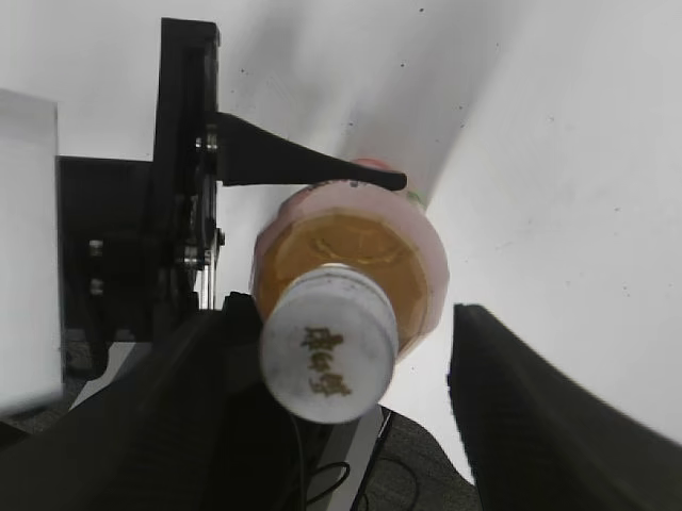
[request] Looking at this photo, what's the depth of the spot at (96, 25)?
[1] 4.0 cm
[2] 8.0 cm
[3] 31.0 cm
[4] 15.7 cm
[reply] [3]
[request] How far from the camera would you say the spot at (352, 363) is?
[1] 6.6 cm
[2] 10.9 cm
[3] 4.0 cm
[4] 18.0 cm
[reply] [2]
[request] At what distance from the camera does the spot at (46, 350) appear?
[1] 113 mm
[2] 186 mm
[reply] [1]
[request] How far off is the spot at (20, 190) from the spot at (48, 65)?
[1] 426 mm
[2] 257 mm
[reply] [2]
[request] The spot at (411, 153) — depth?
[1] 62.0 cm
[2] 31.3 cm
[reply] [2]
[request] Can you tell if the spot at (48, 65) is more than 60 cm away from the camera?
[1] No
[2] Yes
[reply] [1]
